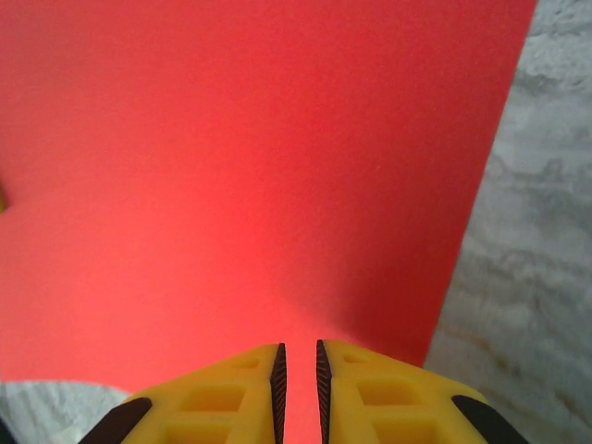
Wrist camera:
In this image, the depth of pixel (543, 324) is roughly 7.6 centimetres.
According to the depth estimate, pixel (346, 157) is 9.2 centimetres from the camera.
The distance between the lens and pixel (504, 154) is 7.6 centimetres.
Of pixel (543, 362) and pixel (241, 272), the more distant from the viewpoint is pixel (241, 272).
